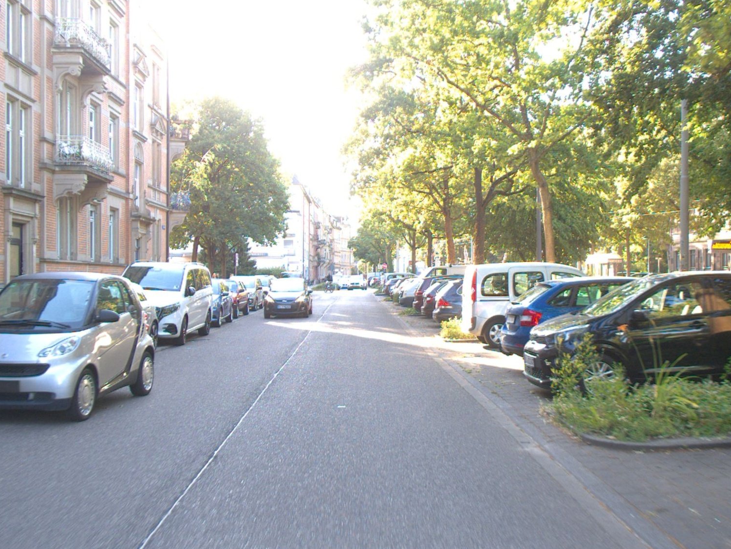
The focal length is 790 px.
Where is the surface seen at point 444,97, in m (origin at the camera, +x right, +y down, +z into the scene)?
(2.36, -5.02, 23.43)

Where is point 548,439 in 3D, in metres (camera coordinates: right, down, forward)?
(1.73, 1.49, 7.43)

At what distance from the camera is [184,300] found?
18893 mm

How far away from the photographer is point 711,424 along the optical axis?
7283mm

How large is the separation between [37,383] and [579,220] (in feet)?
138

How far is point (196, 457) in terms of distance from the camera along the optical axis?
680 cm

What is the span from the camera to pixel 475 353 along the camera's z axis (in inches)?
634

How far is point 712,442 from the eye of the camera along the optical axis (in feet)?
22.2

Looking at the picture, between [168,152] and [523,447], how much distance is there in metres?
36.7

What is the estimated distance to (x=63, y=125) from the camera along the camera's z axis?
26.8m

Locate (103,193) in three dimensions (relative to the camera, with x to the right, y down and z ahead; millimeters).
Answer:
(-9241, -2729, 27931)

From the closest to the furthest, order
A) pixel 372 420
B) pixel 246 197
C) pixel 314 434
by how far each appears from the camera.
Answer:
pixel 314 434, pixel 372 420, pixel 246 197

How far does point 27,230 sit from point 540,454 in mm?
20922

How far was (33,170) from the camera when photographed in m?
24.2

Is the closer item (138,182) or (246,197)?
(138,182)

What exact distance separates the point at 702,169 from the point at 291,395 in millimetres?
21602

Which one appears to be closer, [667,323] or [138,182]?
[667,323]

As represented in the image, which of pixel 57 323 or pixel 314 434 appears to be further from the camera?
pixel 57 323

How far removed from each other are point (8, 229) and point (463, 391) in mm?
16484

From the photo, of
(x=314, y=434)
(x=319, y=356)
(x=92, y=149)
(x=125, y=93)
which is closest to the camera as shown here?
(x=314, y=434)

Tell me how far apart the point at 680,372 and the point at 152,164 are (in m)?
32.8

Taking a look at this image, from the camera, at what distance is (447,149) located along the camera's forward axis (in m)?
25.6

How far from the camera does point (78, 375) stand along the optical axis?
836 cm
